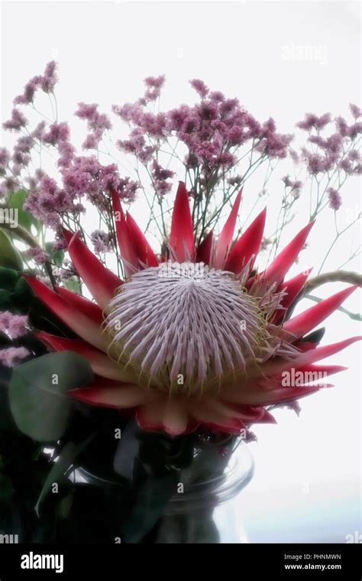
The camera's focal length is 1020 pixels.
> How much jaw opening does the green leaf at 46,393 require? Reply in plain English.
Around 48 mm, I'd say.
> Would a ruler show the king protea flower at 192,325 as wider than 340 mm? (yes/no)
No.
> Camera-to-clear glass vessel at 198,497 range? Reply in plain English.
It's about 576 mm away.
